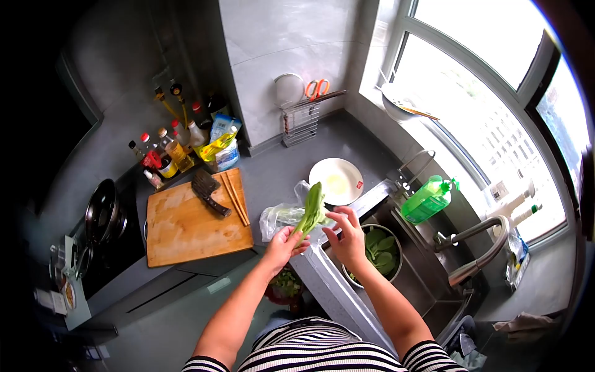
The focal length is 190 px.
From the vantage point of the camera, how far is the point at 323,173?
2.376ft

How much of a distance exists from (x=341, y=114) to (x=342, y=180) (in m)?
0.41

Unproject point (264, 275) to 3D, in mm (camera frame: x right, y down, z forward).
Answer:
(-85, 175, 374)

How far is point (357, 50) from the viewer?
57.8 centimetres

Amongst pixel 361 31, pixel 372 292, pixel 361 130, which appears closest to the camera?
pixel 372 292

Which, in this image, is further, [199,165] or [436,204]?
[199,165]

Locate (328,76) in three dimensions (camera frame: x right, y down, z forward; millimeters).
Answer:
(98, -472, 672)

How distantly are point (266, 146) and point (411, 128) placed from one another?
61.0 centimetres

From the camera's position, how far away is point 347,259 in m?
0.39

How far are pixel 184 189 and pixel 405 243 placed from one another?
0.99 m

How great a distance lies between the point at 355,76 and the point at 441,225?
72.9 cm

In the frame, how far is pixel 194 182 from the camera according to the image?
70.5cm

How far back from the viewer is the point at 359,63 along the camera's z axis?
631 millimetres

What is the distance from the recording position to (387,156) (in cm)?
81.6

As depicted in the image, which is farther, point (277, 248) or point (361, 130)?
point (361, 130)

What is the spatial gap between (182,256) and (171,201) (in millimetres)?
244

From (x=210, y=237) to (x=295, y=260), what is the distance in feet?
1.03

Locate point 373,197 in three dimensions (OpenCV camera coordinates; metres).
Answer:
(0.271, 0.019, 0.720)

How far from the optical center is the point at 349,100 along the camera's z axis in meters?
0.81

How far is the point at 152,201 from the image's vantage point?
0.66 m

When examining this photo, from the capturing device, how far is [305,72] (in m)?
0.59

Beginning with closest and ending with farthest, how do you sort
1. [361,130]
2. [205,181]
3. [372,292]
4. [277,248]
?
[372,292] → [277,248] → [205,181] → [361,130]

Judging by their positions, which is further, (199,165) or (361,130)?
(361,130)
